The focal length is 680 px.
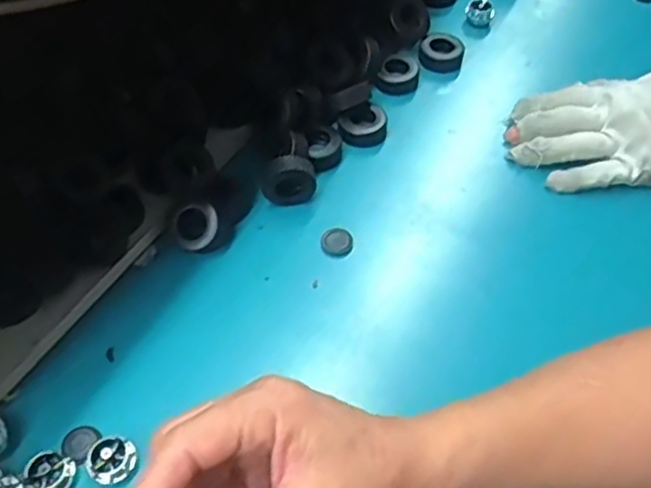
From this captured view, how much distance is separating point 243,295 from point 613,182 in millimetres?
284

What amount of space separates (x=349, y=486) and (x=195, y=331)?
20.1cm

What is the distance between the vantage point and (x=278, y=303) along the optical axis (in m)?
0.452

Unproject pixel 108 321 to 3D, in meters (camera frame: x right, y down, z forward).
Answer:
(-0.137, 0.049, 0.440)

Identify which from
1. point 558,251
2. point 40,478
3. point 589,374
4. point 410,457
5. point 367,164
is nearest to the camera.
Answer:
point 410,457

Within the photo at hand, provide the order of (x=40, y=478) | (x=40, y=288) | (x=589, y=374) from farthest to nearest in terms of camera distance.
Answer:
1. (x=40, y=288)
2. (x=40, y=478)
3. (x=589, y=374)

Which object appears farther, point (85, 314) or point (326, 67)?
point (326, 67)

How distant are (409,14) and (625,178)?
0.816 feet

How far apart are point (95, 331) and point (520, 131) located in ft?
1.128

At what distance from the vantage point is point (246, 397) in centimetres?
27.6

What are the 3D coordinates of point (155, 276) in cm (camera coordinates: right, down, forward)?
(-11.3, 2.2, 45.9)

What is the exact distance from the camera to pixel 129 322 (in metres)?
0.439

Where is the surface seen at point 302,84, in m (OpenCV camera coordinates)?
(-0.018, -0.127, 0.542)

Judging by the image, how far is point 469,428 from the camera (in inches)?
11.89

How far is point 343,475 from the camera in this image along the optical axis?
26.7 cm

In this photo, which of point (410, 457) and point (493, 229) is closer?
point (410, 457)

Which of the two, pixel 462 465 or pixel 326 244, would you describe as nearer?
pixel 462 465

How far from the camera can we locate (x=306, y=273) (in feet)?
1.516

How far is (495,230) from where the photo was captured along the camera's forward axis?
0.483m

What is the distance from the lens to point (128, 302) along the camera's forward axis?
1.469 ft

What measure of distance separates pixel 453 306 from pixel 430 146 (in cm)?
16.2

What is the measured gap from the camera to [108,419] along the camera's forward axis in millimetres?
405
